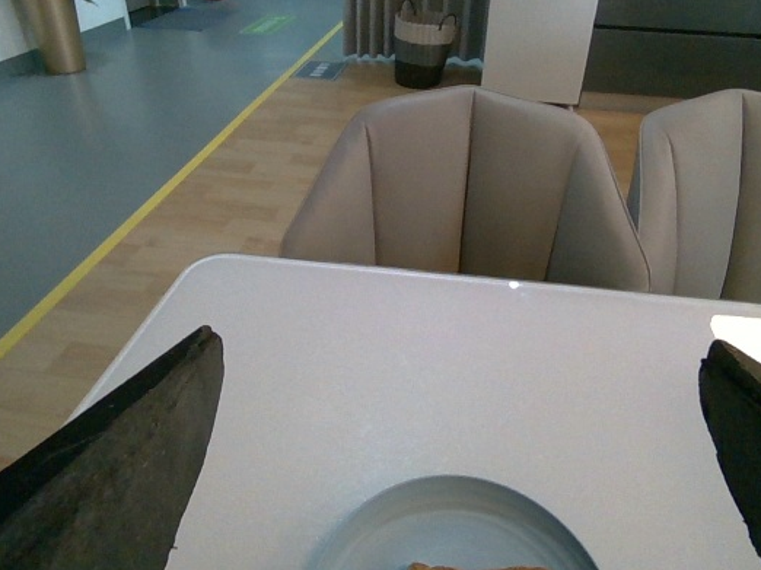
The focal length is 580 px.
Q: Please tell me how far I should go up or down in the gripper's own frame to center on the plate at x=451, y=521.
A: Looking through the wrist camera, the vertical separation between the gripper's forward line and the plate at x=451, y=521 is 13in down.
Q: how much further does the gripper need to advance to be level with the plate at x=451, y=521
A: In the gripper's forward direction, the gap from the tips to the plate at x=451, y=521 measures 7in.
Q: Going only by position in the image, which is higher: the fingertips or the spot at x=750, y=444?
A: The fingertips are higher in the image.
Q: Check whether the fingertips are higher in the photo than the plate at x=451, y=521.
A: Yes.
